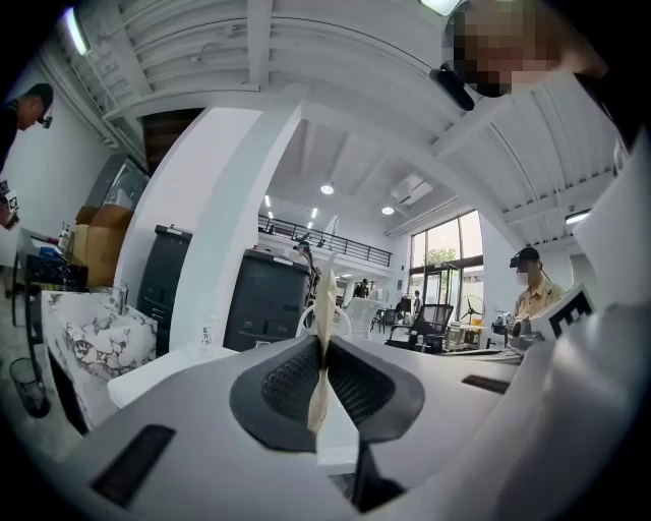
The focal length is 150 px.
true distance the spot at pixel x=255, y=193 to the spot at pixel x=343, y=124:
1100mm
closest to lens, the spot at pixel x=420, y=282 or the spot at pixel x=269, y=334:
the spot at pixel x=269, y=334
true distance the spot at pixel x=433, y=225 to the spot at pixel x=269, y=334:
6783mm
